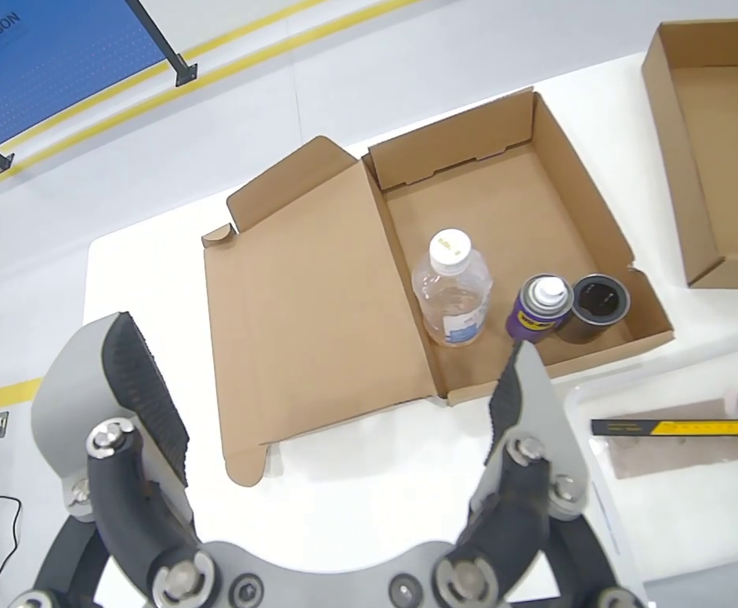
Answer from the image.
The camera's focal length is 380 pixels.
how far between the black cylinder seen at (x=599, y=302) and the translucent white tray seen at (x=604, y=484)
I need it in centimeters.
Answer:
It comes to 18 centimeters.
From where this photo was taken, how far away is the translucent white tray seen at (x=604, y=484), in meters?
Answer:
0.36 meters or so.
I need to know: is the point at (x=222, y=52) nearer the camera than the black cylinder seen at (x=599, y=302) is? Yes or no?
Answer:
no
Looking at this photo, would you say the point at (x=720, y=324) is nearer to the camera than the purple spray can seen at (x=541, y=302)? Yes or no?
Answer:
no
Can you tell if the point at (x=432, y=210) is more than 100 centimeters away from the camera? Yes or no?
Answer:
no
